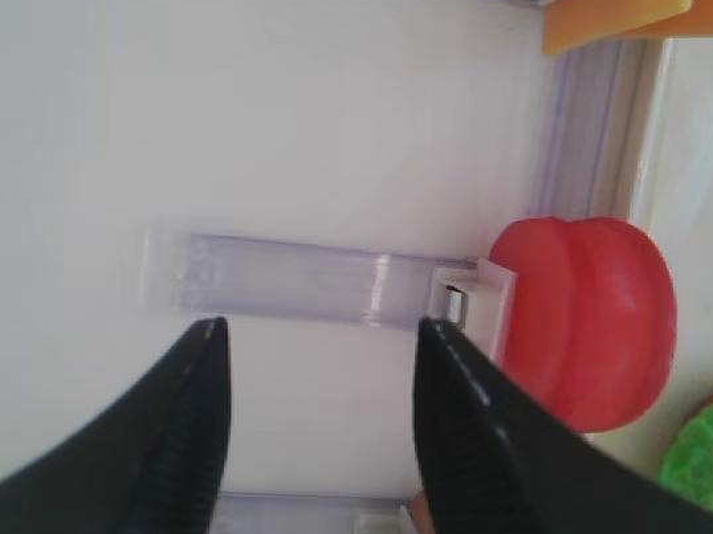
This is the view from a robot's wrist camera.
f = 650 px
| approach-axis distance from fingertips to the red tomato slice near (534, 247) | 11.5cm |
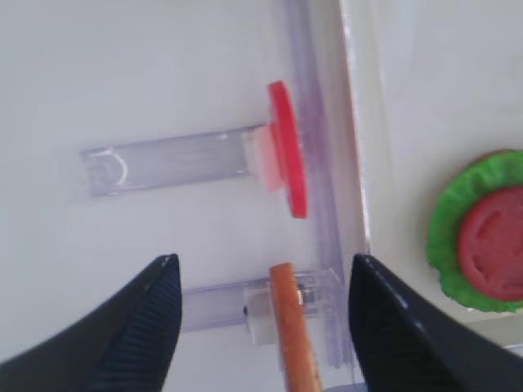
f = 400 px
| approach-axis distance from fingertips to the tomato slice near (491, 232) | 13.5cm |
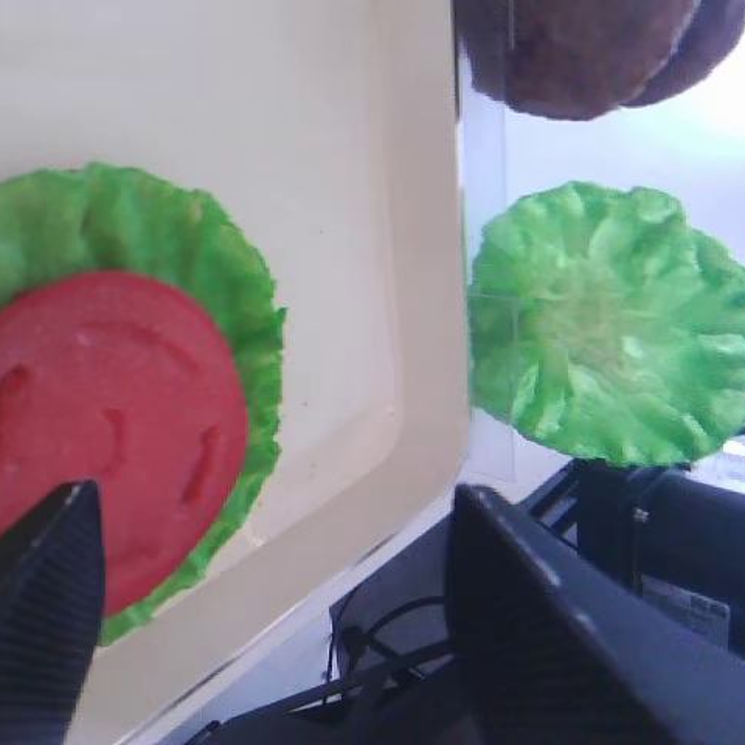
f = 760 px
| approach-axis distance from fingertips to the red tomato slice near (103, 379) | 5.1cm |
